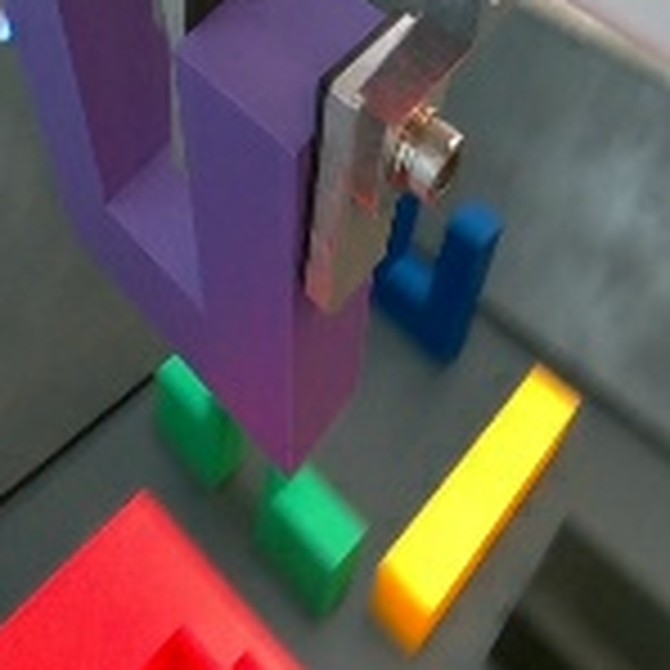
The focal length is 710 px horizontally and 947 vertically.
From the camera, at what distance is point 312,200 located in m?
0.13

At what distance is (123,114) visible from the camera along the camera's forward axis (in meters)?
0.18

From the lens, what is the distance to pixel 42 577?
1.359 ft

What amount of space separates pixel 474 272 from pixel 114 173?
0.40 meters

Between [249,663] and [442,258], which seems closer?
[249,663]

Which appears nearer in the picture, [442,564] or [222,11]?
[222,11]

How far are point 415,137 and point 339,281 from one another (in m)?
0.03

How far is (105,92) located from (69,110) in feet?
0.04

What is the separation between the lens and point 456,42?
11.4 centimetres

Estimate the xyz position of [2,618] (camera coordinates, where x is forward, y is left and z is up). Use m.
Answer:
(0.393, 0.197, -0.127)

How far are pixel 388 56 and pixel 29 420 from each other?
401 mm

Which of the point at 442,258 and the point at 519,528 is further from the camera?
the point at 442,258

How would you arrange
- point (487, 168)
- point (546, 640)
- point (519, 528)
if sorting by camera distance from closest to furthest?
1. point (546, 640)
2. point (519, 528)
3. point (487, 168)

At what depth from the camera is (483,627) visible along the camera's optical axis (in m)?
0.47

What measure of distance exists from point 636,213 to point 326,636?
15.06 inches

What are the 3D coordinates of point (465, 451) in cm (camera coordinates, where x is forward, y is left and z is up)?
(55.4, -9.7, -6.7)

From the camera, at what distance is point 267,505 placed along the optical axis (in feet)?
1.44

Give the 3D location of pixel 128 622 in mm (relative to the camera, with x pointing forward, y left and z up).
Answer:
(355, 108, -113)

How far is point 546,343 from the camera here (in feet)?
2.08

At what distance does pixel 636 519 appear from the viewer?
0.55 metres

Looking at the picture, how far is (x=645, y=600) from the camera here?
0.47 m

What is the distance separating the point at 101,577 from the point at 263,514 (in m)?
0.12

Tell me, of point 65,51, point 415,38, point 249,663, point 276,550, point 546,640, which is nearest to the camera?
point 415,38
